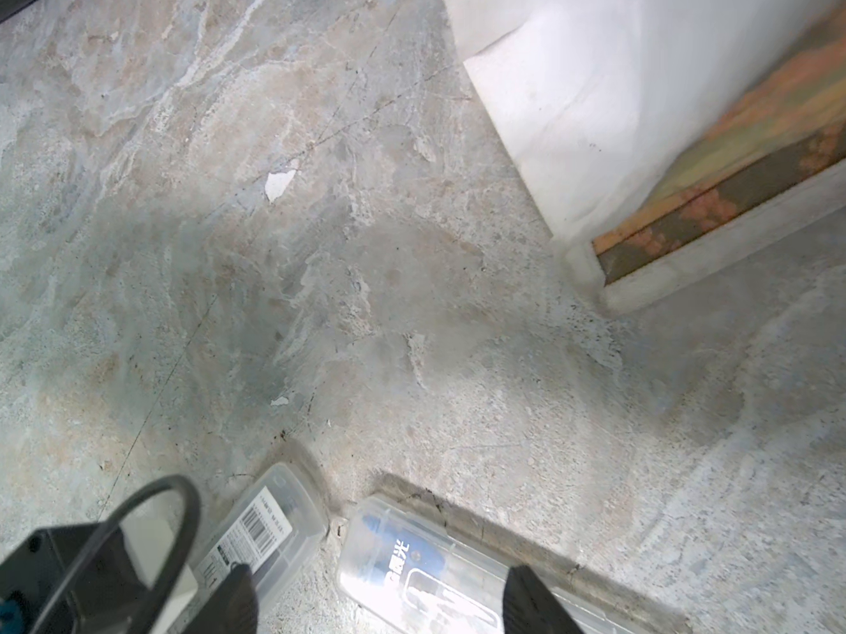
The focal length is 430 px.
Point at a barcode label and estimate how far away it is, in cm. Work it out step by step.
Position in the image: (249, 543)
Endpoints: (206, 590), (279, 507)
Apparent size = √((279 − 206)² + (590 − 507)²) = 111 px
Actual size ≈ 6.1 cm
Distance from the camera = focal length × actual size / apparent size = 430 × 6.1 / 111 = 23.6 cm
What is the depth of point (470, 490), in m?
0.18
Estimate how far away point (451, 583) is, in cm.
17.1
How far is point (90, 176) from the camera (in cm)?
30.2
